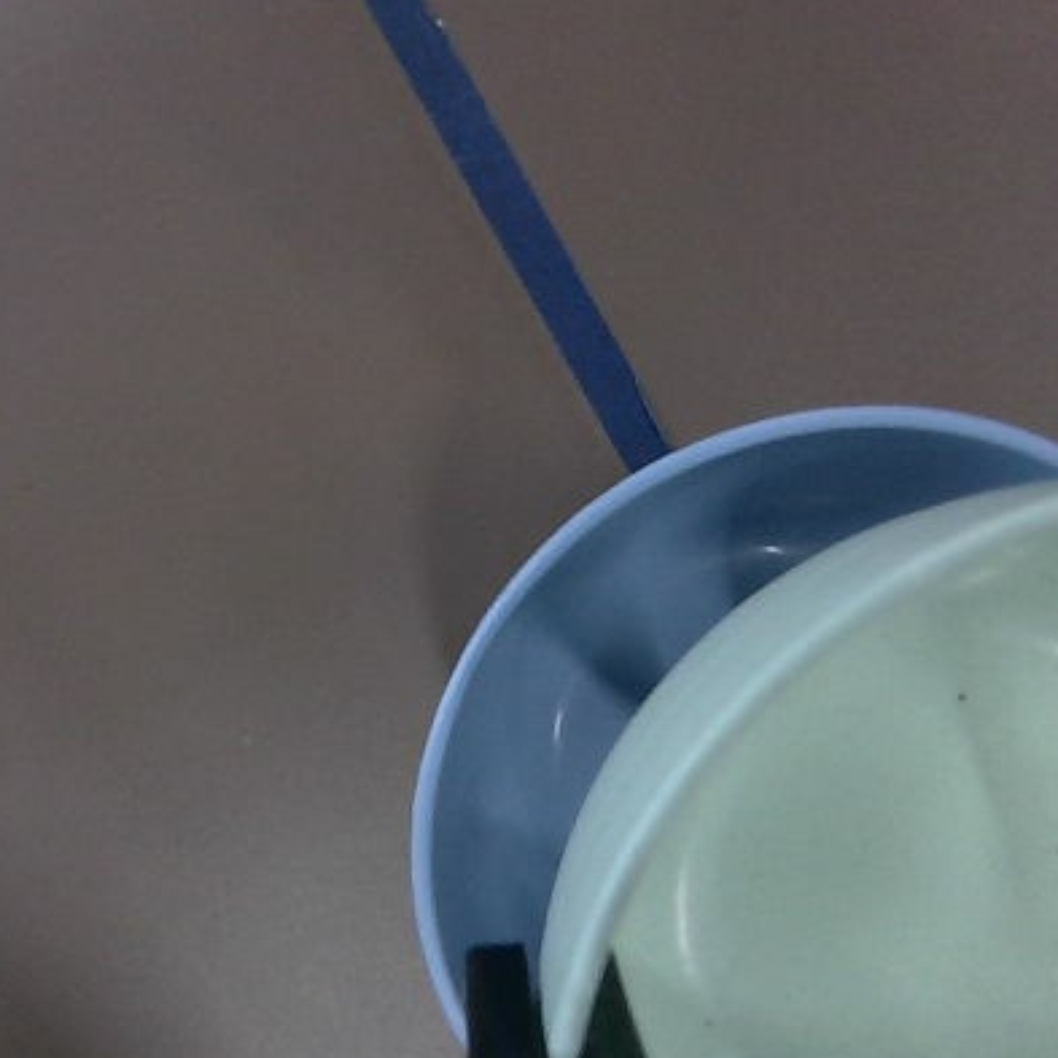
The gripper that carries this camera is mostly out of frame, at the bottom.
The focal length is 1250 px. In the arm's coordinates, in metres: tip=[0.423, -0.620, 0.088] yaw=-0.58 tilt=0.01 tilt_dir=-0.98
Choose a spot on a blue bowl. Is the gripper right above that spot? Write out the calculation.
Blue bowl: pixel (720, 518)
Going straight down, the gripper lands at: (504, 809)
Gap right in the image: about 0.040 m
Gap up in the image: about 0.058 m
Image right, in the arm's axes = (cos(yaw), sin(yaw)) = (cos(-0.58), sin(-0.58)) = (0.836, -0.548)
Image up, in the arm's axes = (-sin(yaw), cos(yaw)) = (0.548, 0.836)
Move = gap right * image right + gap up * image up = 0.040 * (0.836, -0.548) + 0.058 * (0.548, 0.836) = (0.065, 0.027) m
Target = tip + move = (0.423, -0.620) + (0.065, 0.027) = (0.488, -0.593) m
Length of the move = sqrt(0.065^2 + 0.027^2) = 0.070 m
Lined up (within 0.02 m)? 0.070 >= 0.02, so no
